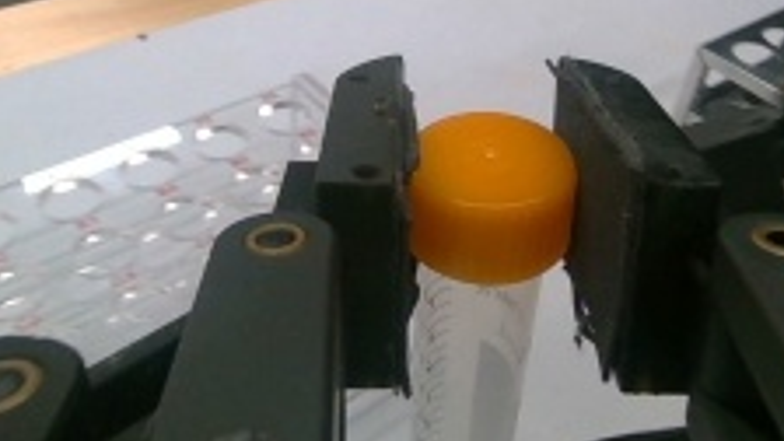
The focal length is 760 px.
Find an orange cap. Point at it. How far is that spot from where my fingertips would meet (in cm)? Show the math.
Where the fingertips would meet: at (465, 162), depth ≈ 11.4 cm
Orange cap: at (491, 190), depth ≈ 8.3 cm
Ahead = object depth - fingertip depth = 8.3 - 11.4 = -3.1 cm
Right of the fingertips ≈ 0.0 cm
Down from the fingertips ≈ 0.1 cm
Distance = √(ahead² + right² + down²) = √((-3.1)² + 0.0² + 0.1²) = 3.1 cm
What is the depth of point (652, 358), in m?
0.081
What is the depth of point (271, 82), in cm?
39.0
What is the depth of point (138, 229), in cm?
21.1
